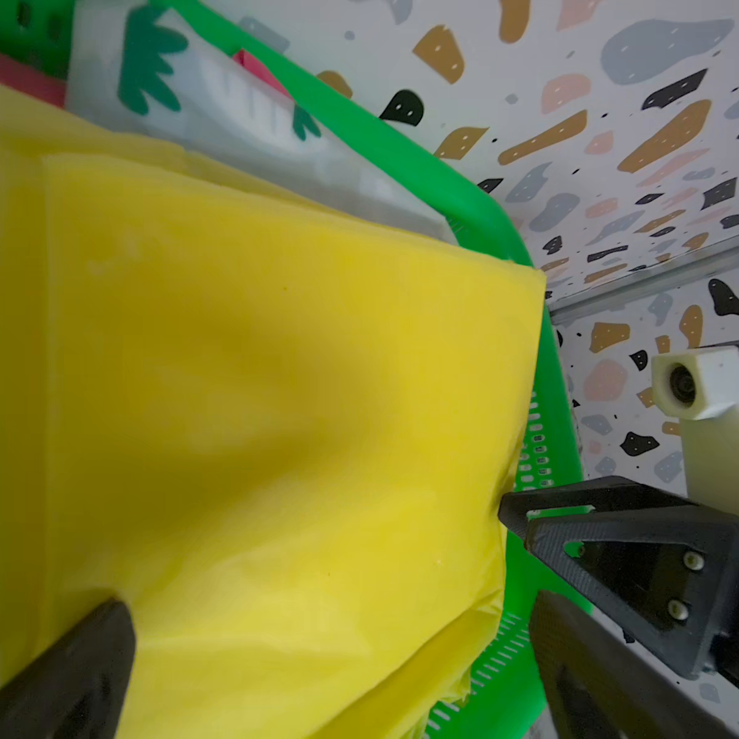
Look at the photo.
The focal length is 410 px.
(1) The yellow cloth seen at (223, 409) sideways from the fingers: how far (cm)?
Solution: 2.9 to the left
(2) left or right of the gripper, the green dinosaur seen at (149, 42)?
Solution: left
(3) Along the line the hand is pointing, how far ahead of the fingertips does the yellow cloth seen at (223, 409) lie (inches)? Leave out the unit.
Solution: 1.2
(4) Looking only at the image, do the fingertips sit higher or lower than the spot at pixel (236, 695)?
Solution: higher
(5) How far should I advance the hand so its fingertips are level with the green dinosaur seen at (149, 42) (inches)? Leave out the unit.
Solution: 2.6
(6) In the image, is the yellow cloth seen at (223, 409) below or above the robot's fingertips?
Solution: above
